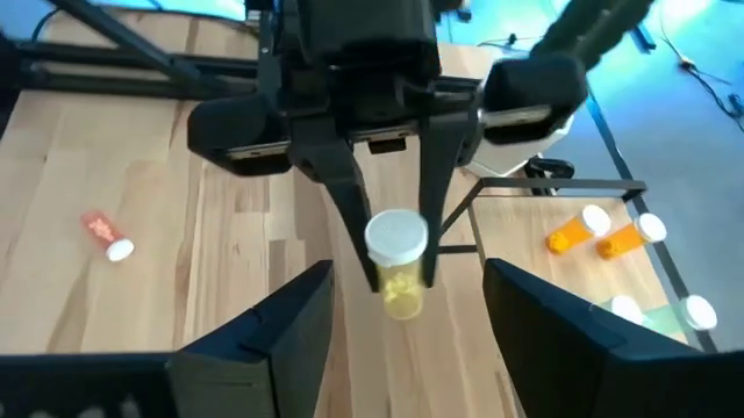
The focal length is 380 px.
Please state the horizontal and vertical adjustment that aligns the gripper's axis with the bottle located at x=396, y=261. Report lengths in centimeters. The gripper should go 0.3 centimeters to the left and 2.1 centimeters down.
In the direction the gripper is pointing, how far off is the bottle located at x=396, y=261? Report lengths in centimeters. It's 4.6 centimeters.
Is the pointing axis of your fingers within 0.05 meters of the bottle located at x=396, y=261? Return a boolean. true
